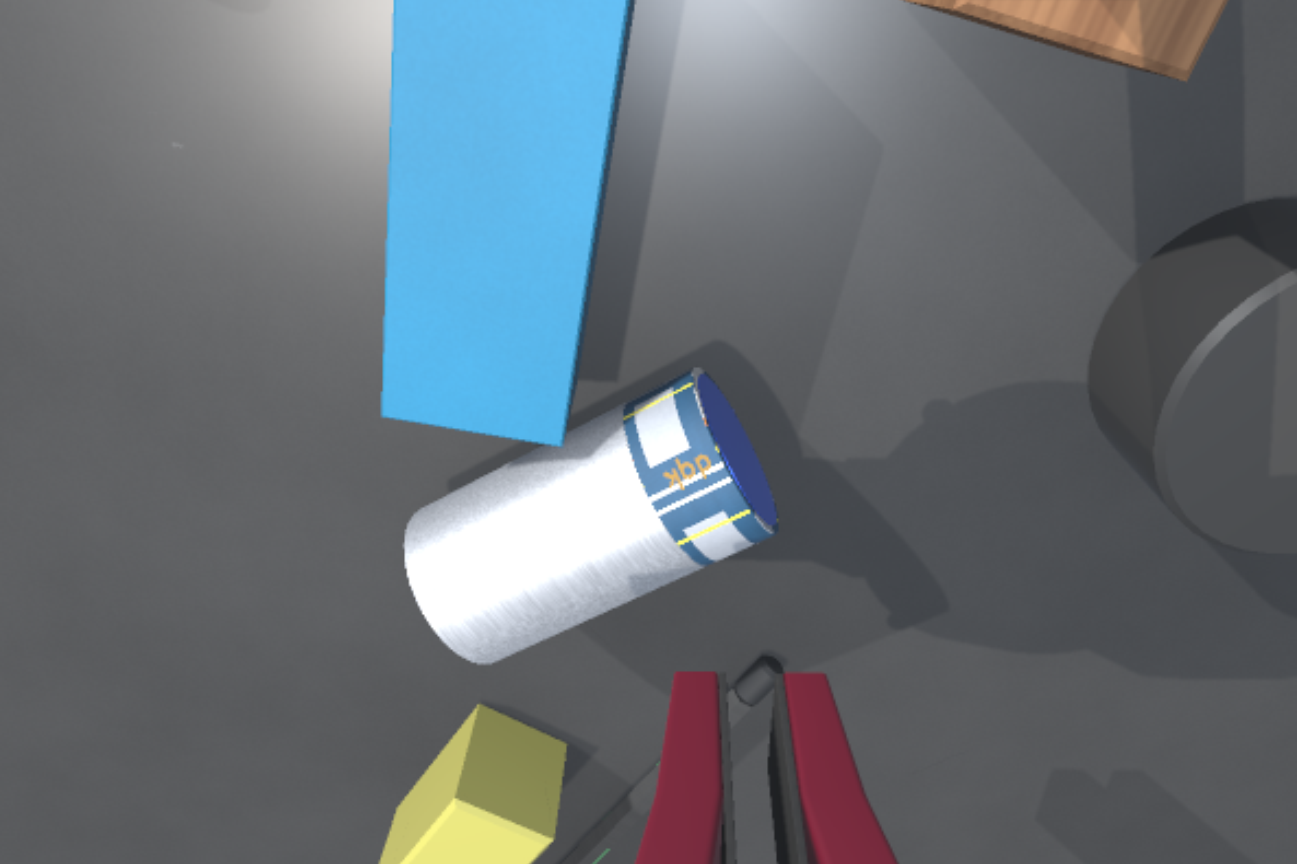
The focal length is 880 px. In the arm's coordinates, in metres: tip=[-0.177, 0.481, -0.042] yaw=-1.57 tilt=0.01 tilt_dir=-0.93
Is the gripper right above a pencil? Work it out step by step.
Pencil: pixel (644, 792)
Spot straight below the gripper: (730, 550)
Error right in the picture: about -0.018 m
Error up in the picture: about -0.085 m
Picture right, in the arm's axes = (cos(yaw), sin(yaw)) = (cos(-1.57), sin(-1.57)) = (0.001, -1.000)
Picture up, in the arm's axes = (-sin(yaw), cos(yaw)) = (1.000, 0.001)
Move = error right * picture right + error up * picture up = -0.018 * (0.001, -1.000) + (-0.085) * (1.000, 0.001) = (-0.085, 0.018) m
Goal = tip + move = (-0.177, 0.481) + (-0.085, 0.018) = (-0.262, 0.499) m
Distance to move = sqrt((-0.085)^2 + 0.018^2) = 0.087 m
Lined up (within 0.02 m)? 0.087 >= 0.02, so no
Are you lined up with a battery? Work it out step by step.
Battery: pixel (589, 521)
Spot straight below the gripper: (730, 550)
Error right in the picture: about -0.025 m
Error up in the picture: about 0.013 m
Picture right, in the arm's axes = (cos(yaw), sin(yaw)) = (cos(-1.57), sin(-1.57)) = (0.001, -1.000)
Picture up, in the arm's axes = (-sin(yaw), cos(yaw)) = (1.000, 0.001)
Move = error right * picture right + error up * picture up = -0.025 * (0.001, -1.000) + 0.013 * (1.000, 0.001) = (0.013, 0.025) m
Goal = tip + move = (-0.177, 0.481) + (0.013, 0.025) = (-0.164, 0.506) m
Distance to move = sqrt(0.013^2 + 0.025^2) = 0.028 m
Lined up (within 0.02 m)? 0.028 >= 0.02, so no
